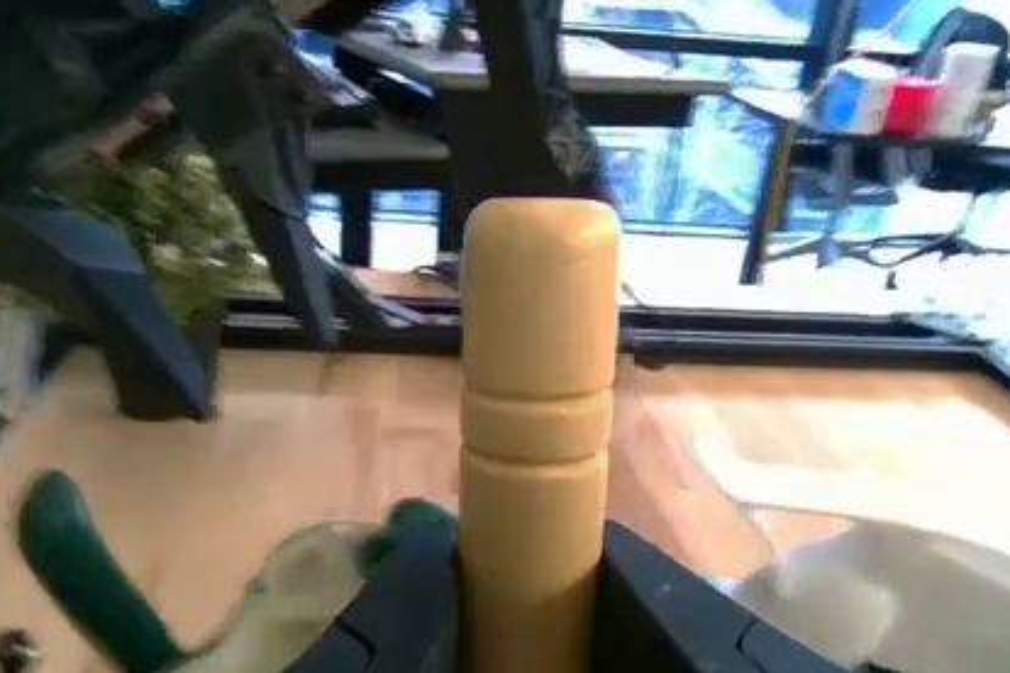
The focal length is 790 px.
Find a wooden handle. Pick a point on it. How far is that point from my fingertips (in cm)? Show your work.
Where the fingertips would meet: at (532, 551), depth ~ 10.9 cm
Wooden handle: at (535, 464), depth ~ 8.6 cm
Ahead = object depth - fingertip depth = 8.6 - 10.9 = -2.3 cm
Right of the fingertips ~ -0.2 cm
Down from the fingertips ~ -1.3 cm
Total distance = sqrt(ahead**2 + right**2 + down**2) = sqrt((-2.3)**2 + (-0.2)**2 + (-1.3)**2) = 2.6 cm
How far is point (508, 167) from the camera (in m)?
0.551
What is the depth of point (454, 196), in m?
1.008
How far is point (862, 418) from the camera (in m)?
0.567
